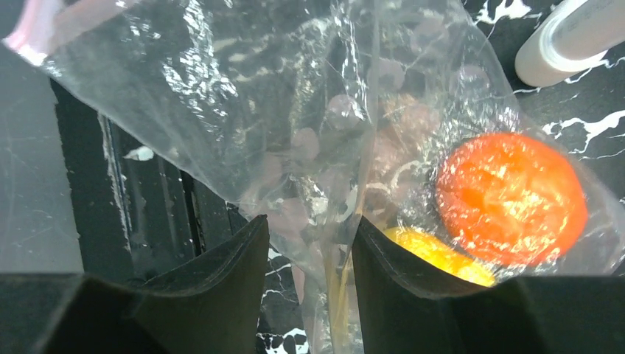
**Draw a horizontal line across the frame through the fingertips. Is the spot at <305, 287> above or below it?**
below

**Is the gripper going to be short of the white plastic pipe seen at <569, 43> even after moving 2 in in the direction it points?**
yes

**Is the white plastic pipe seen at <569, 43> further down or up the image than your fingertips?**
up

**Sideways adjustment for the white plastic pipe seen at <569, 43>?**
right 13.3 cm

